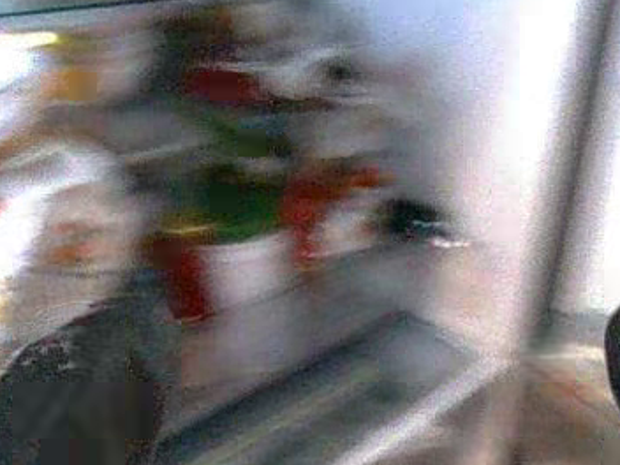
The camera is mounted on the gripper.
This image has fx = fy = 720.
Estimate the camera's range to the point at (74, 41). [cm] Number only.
56.1
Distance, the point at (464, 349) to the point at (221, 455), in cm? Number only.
28.0
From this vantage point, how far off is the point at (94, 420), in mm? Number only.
72
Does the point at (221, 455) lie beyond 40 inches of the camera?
no
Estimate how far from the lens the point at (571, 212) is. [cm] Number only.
59.8
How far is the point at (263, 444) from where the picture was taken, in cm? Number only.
62.2
